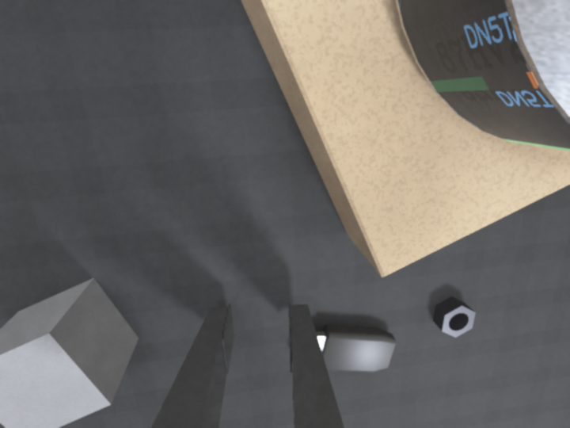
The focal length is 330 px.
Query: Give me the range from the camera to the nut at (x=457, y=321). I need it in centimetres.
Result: 13.3 centimetres
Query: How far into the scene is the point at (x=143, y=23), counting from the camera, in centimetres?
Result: 8.8 centimetres
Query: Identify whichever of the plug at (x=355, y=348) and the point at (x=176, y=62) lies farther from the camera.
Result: the plug at (x=355, y=348)
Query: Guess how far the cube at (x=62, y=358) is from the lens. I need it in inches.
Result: 3.4 inches
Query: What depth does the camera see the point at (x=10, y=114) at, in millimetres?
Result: 91 millimetres
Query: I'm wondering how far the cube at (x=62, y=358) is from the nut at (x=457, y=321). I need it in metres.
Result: 0.137 metres
